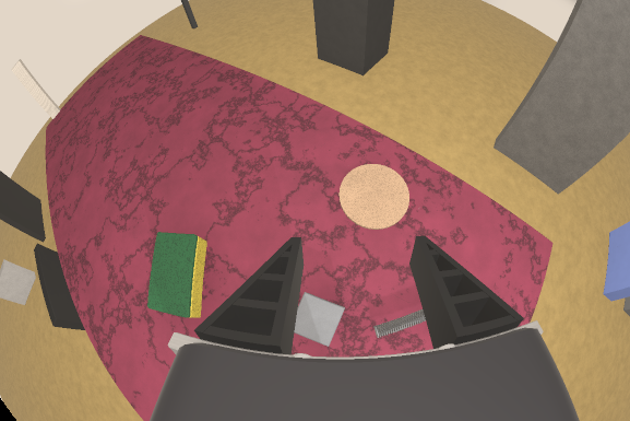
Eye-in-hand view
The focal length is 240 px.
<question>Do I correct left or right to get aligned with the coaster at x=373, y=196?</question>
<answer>right</answer>
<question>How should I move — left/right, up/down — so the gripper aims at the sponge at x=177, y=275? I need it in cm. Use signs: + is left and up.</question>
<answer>[20.5, -14.6]</answer>
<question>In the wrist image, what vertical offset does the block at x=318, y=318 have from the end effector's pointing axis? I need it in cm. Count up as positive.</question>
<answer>-15.0</answer>
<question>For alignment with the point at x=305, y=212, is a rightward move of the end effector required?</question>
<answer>No</answer>
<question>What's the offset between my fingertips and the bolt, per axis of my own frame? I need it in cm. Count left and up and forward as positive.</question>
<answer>[-6.5, -17.0, 6.6]</answer>
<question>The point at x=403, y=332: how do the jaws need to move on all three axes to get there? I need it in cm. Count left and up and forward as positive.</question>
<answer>[-7.6, -19.8, 7.0]</answer>
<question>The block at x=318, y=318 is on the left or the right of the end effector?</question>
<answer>left</answer>
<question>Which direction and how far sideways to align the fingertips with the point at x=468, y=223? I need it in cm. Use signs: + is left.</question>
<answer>-18.2</answer>
